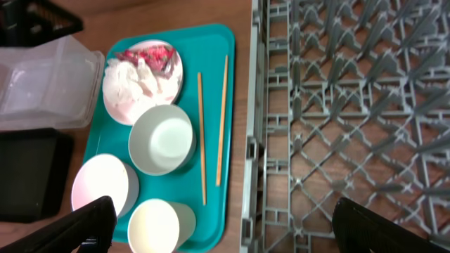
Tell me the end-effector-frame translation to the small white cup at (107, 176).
21.7 cm left / 19.0 cm down / 27.0 cm forward

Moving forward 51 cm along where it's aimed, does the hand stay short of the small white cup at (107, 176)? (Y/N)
N

